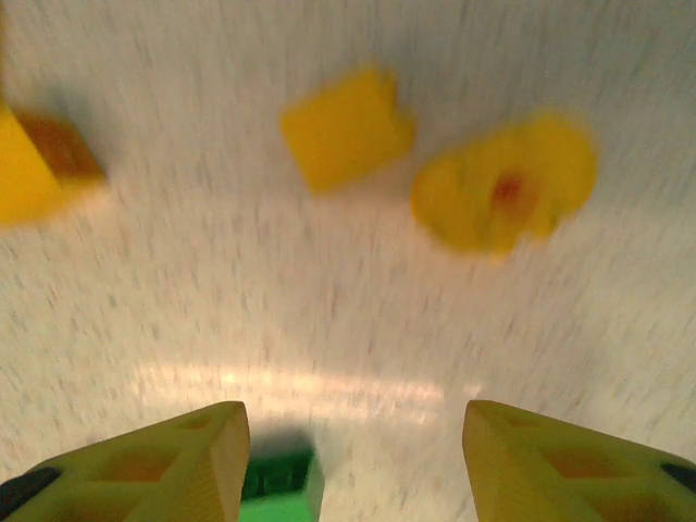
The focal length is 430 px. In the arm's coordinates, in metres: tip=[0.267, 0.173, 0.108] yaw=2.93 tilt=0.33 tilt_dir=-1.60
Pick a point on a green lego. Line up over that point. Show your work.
Green lego: at (284, 484)
Spot straight below the gripper: (367, 313)
Offset right in the image ≈ -0.036 m
Offset up in the image ≈ -0.073 m
Image right, in the arm's axes = (cos(yaw), sin(yaw)) = (cos(2.93), sin(2.93)) = (-0.978, 0.210)
Image up, in the arm's axes = (-sin(yaw), cos(yaw)) = (-0.210, -0.978)
Move = offset right · image right + offset up · image up = -0.036 · (-0.978, 0.210) + (-0.073) · (-0.210, -0.978) = (0.051, 0.064) m
Target = tip + move = (0.267, 0.173) + (0.051, 0.064) = (0.318, 0.237) m
Distance to move = √(0.051² + 0.064²) = 0.082 m
Lined up already (within 0.02 m)? 0.082 ≥ 0.02, so no
